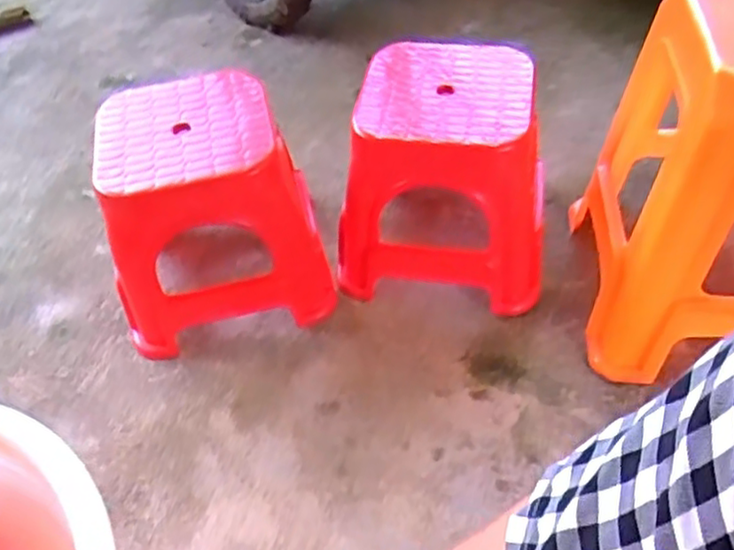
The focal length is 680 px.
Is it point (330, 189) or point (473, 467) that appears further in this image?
point (330, 189)

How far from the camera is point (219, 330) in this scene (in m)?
1.123

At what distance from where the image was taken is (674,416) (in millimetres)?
246

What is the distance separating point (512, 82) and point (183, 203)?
520 millimetres

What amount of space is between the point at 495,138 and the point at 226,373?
0.546 meters

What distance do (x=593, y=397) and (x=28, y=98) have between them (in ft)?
4.475

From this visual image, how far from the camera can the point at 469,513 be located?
92.2 cm

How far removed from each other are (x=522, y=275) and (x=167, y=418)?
0.610 metres

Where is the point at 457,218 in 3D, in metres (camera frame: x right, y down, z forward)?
(0.170, -0.105, 1.269)

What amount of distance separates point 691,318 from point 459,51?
527 mm

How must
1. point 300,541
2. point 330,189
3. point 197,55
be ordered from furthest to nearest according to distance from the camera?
point 197,55 > point 330,189 > point 300,541

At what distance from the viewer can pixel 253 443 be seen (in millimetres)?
994

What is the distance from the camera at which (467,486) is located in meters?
0.948

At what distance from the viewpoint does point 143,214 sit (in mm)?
932

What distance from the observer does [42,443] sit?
54.0 centimetres

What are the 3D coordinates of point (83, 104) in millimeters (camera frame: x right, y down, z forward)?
(-624, -376, 1496)

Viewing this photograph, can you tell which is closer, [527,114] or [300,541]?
[300,541]

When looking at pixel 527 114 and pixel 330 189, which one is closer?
pixel 527 114

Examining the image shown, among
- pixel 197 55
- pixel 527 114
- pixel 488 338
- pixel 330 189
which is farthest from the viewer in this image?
pixel 197 55

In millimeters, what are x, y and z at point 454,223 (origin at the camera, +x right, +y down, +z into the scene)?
(165, -96, 1279)

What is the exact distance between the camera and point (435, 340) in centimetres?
109.3

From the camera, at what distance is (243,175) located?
922 millimetres

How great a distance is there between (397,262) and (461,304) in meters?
0.133
